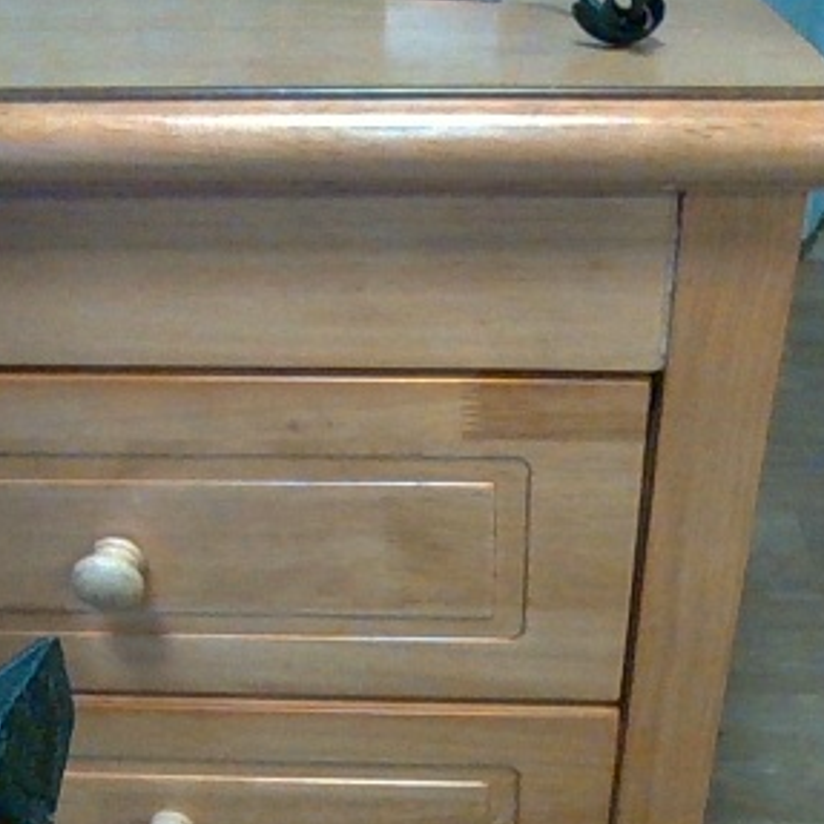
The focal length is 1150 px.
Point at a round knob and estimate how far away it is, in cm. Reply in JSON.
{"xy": [110, 578], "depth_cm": 40.6}
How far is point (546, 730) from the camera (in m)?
0.456
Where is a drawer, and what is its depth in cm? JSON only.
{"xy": [420, 541], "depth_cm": 41.1}
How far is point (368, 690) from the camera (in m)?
0.450
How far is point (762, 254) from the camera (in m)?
0.346
